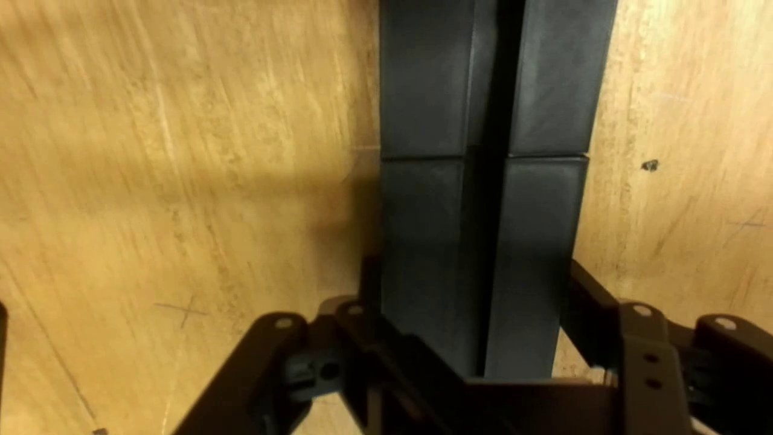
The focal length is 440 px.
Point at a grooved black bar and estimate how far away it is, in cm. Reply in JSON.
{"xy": [567, 25], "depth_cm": 11.4}
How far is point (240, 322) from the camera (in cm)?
17.2
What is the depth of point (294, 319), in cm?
11.4
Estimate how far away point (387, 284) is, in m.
0.141
